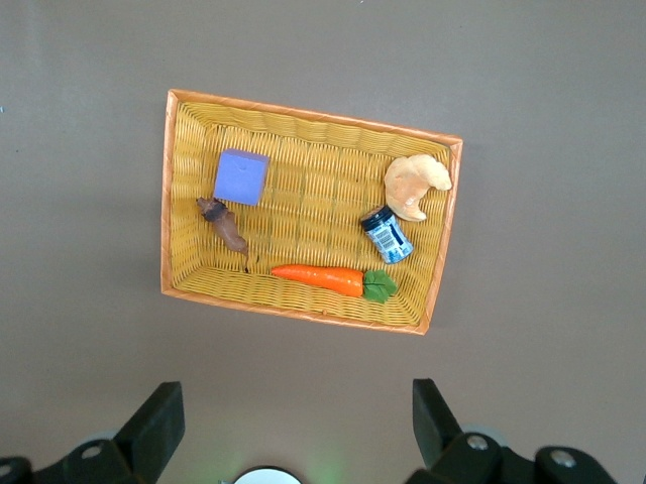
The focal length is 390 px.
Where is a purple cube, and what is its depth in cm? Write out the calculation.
Pixel: (240, 168)
Opposite edges: (236, 201), (245, 151)
Size in pixels = √((245 − 236)² + (201 − 151)²) = 51 px
Physical size ≈ 6.8 cm
Depth = focal length × physical size / size in pixels = 390 × 6.8 / 51 = 52.0 cm
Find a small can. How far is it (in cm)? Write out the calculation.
Pixel: (380, 224)
Opposite edges: (372, 210), (401, 259)
Size in pixels = √((401 − 372)² + (259 − 210)²) = 57 px
Physical size ≈ 8.0 cm
Depth = focal length × physical size / size in pixels = 390 × 8.0 / 57 = 54.7 cm
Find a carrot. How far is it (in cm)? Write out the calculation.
Pixel: (346, 281)
Opposite edges: (274, 267), (362, 284)
Size in pixels = √((362 − 274)² + (284 − 267)²) = 90 px
Physical size ≈ 13.7 cm
Depth = focal length × physical size / size in pixels = 390 × 13.7 / 90 = 59.4 cm
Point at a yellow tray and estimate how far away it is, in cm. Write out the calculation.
Pixel: (328, 160)
Opposite edges: (162, 191), (448, 238)
Size in pixels = √((448 − 162)² + (238 − 191)²) = 290 px
Physical size ≈ 39.1 cm
Depth = focal length × physical size / size in pixels = 390 × 39.1 / 290 = 52.6 cm
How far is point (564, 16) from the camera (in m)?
0.53
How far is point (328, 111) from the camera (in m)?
0.56
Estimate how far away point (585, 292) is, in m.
0.61
